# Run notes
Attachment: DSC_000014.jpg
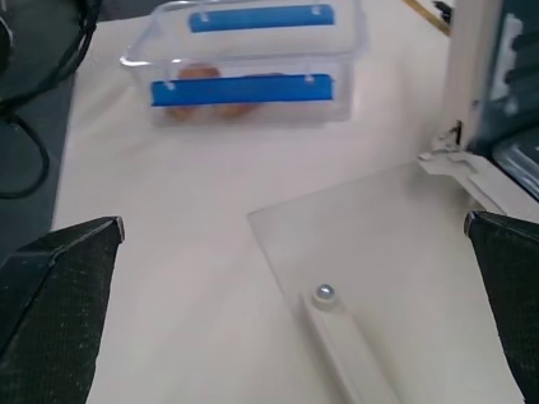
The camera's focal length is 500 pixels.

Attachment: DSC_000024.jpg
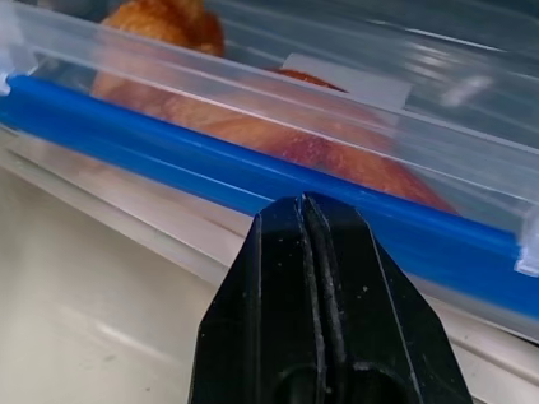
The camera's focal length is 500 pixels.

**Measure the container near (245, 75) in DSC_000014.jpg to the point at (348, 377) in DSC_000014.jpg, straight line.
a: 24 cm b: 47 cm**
a

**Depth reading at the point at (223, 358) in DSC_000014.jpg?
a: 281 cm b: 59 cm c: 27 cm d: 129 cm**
c

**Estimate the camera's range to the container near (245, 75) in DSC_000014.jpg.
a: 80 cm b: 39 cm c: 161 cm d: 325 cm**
b

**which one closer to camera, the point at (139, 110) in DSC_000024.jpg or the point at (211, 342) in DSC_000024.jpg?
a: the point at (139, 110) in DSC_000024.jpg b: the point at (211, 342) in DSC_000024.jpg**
b

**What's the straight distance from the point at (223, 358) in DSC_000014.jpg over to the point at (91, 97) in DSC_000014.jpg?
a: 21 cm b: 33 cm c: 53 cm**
b

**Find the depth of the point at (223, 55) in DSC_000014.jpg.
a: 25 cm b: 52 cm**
b

